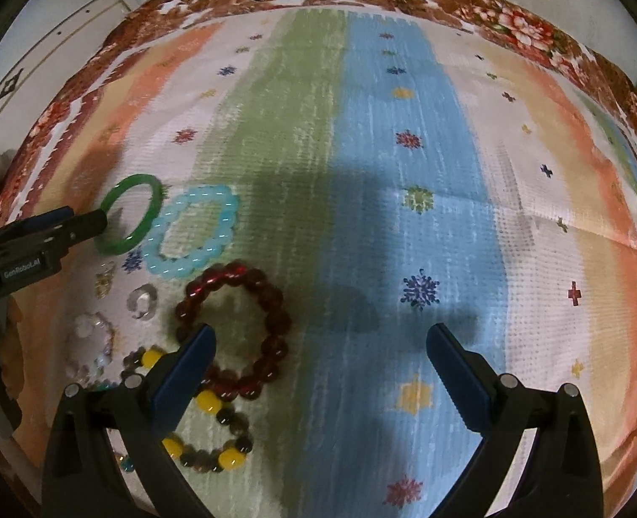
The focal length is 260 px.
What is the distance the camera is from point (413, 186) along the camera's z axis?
0.524 ft

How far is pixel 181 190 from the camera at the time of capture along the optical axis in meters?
0.169

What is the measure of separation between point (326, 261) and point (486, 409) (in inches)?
4.31

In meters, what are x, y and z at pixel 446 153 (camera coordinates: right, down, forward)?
(0.098, -0.080, 0.170)

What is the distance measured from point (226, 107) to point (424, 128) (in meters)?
0.178

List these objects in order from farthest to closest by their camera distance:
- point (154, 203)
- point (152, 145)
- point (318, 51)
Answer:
point (318, 51), point (152, 145), point (154, 203)

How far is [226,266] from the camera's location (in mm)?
142

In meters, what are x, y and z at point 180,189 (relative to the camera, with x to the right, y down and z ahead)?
(-0.103, -0.051, 0.169)

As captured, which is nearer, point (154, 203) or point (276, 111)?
point (154, 203)

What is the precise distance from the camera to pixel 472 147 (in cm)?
17.2

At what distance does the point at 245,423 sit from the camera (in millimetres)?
114

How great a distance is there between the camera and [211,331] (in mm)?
106

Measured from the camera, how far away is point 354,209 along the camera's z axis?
156 mm

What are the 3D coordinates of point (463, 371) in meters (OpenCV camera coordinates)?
(0.050, 0.040, 0.074)

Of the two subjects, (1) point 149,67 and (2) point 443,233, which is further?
(1) point 149,67

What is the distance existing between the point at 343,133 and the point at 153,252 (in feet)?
0.532

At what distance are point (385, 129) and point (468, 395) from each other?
0.185 metres

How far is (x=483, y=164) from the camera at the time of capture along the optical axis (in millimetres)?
165

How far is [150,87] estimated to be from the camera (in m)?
0.236

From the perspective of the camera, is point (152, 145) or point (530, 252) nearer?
point (530, 252)

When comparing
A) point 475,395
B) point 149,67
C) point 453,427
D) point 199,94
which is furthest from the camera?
point 149,67

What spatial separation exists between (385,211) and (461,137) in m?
0.108

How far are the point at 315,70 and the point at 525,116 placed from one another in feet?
0.804
